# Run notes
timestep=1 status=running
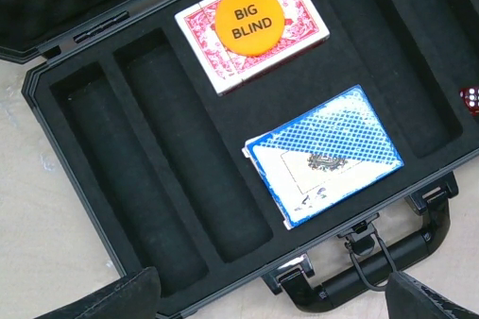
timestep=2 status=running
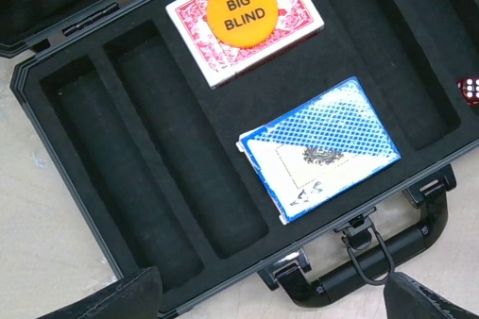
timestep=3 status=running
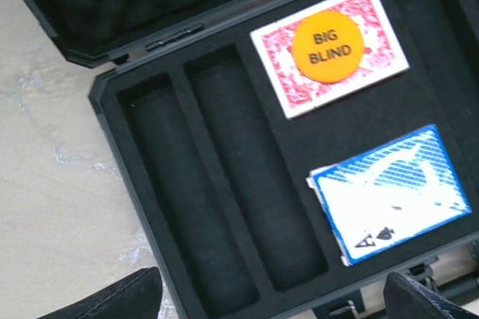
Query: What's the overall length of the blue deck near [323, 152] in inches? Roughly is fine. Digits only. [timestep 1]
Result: 4
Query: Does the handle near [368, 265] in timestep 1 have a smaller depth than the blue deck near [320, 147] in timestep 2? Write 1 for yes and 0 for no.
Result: 0
